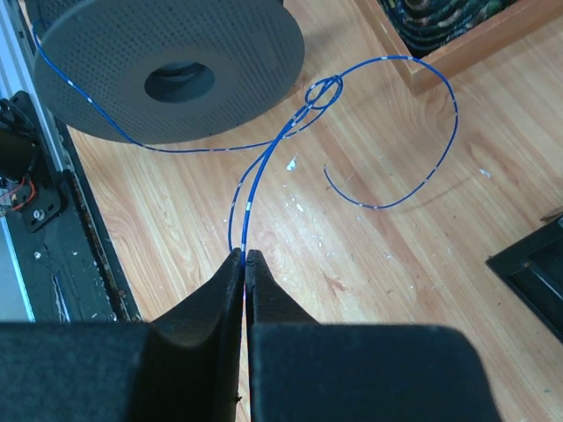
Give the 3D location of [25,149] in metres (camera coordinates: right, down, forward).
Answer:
(-0.323, -0.078, 0.458)

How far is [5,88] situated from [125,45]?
1.441ft

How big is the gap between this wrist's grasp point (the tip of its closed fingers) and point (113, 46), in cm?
17.1

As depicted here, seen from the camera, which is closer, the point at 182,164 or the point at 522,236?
the point at 522,236

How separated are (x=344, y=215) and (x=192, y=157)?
6.90 inches

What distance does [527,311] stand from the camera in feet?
0.922

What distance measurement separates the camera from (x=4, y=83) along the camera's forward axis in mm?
534

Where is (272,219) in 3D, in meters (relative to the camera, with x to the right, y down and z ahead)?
(-0.009, 0.008, 0.360)

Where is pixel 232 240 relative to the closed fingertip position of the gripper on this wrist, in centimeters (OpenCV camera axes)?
(-3.5, 1.0, 22.4)

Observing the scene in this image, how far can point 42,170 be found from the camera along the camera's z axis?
1.545ft

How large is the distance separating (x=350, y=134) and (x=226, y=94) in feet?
0.377

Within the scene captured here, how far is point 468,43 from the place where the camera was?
0.892 ft

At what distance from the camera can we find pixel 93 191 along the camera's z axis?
446mm

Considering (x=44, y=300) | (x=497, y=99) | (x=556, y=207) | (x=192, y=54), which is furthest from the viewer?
(x=44, y=300)

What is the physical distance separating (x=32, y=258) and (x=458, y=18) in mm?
522

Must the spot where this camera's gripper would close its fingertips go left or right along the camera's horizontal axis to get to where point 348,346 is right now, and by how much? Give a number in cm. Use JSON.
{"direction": "right", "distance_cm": 1.9}

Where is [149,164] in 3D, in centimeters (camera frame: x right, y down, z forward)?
(-14.9, -5.2, 42.1)

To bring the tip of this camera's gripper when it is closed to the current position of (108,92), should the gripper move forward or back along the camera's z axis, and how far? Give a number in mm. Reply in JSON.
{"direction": "forward", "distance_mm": 119}

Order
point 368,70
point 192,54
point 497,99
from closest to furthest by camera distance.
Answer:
1. point 192,54
2. point 497,99
3. point 368,70

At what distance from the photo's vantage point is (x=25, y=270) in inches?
18.46

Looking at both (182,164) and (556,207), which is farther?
(182,164)

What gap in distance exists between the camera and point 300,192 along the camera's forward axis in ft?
1.158

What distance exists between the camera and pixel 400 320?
1.018ft

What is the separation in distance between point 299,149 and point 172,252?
17.2 centimetres

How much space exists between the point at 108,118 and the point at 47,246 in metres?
0.259

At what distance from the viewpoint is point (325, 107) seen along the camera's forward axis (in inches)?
13.83
